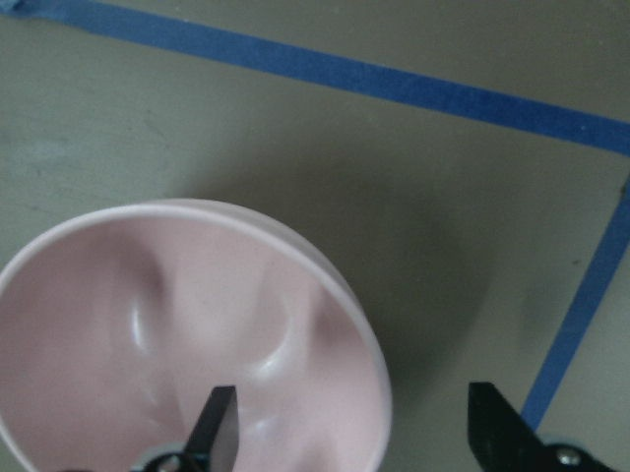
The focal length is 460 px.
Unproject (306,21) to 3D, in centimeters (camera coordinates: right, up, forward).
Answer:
(-0.3, 6.9, 14.5)

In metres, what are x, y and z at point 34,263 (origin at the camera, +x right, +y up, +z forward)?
(-0.077, -0.007, 0.125)

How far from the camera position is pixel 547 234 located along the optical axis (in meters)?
0.163

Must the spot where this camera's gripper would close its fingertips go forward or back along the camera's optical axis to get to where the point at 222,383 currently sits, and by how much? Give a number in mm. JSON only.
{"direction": "forward", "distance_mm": 27}

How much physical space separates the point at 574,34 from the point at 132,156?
15.2 centimetres

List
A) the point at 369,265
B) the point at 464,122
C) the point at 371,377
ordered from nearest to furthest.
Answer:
1. the point at 371,377
2. the point at 464,122
3. the point at 369,265

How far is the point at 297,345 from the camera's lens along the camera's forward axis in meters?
0.176

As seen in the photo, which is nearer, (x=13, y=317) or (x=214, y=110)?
(x=13, y=317)

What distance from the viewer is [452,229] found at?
6.48 inches

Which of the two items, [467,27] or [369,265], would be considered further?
[369,265]

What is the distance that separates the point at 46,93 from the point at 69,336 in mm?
85

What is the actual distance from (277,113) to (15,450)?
13.7 centimetres

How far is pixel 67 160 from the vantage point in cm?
16.7

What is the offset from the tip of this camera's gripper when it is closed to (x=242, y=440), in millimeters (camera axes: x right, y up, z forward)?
(-41, -22, 19)

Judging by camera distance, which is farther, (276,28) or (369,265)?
(369,265)

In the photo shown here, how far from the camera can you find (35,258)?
123mm

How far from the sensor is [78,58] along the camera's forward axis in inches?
6.07

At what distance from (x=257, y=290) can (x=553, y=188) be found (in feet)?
0.366

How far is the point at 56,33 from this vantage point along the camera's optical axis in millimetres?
152

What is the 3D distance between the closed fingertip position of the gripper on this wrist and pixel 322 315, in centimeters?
3.2

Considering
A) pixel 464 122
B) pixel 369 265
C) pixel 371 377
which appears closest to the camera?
pixel 371 377

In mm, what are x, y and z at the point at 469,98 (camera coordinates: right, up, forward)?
(50, 45, 149)

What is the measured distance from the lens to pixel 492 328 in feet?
0.580

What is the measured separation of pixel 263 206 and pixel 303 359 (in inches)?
2.37

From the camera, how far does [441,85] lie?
149mm

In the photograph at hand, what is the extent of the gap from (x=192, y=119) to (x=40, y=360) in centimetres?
9.5

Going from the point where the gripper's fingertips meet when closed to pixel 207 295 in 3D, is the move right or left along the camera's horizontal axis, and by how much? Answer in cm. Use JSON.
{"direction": "left", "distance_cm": 5.4}
